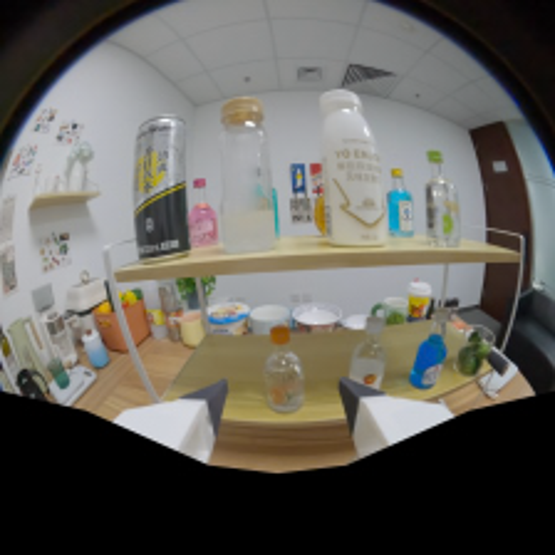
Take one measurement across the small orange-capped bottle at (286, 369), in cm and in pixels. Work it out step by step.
True span ≈ 3.3 cm
Endpoints: (266, 369), (301, 369)
Apparent span = 301 - 266 = 35 px
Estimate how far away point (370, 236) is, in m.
0.152
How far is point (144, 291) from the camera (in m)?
0.632
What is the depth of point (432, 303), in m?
0.605
